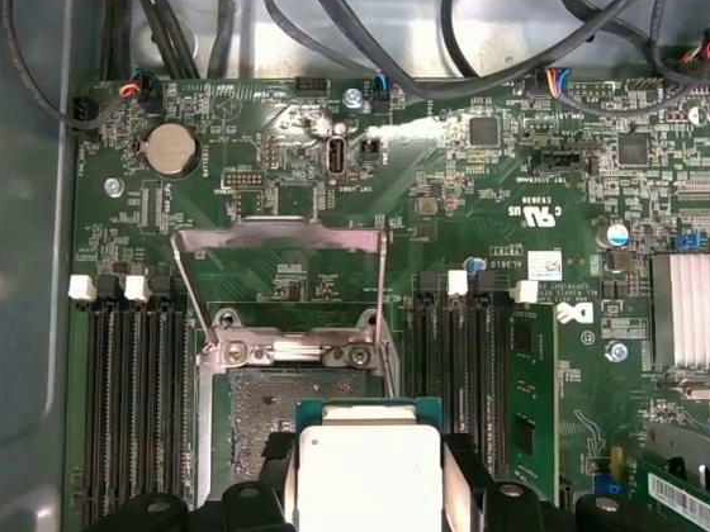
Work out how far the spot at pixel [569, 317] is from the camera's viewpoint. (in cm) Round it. About 19 cm.
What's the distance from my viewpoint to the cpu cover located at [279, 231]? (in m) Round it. About 0.19 m.
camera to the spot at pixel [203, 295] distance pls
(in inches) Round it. About 8 in.
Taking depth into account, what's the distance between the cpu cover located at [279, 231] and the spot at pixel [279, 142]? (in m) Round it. About 0.04 m.
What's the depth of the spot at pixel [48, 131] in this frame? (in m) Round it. About 0.18 m.
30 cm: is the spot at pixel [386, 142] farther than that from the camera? No.
